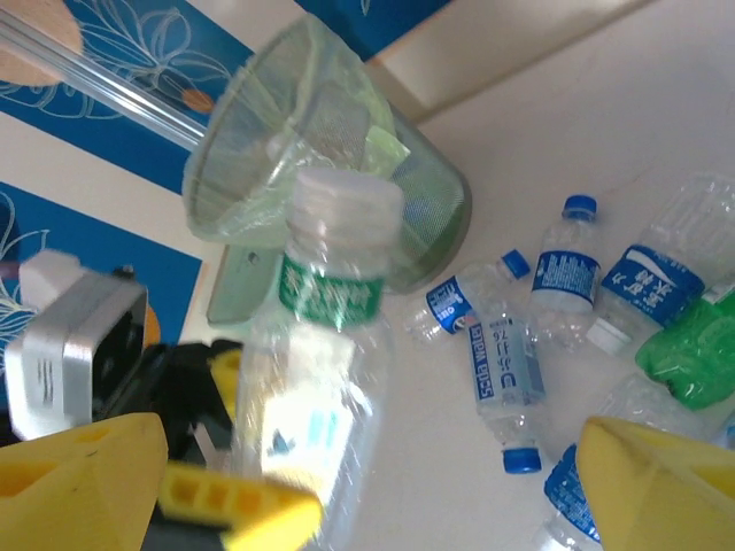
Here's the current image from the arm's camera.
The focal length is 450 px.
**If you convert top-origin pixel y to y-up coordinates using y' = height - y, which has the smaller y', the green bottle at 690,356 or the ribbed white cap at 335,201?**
The green bottle

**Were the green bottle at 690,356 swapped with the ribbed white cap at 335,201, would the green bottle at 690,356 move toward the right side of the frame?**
No

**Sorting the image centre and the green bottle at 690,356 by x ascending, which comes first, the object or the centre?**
The centre

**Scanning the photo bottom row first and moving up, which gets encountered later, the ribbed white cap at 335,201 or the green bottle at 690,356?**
The ribbed white cap

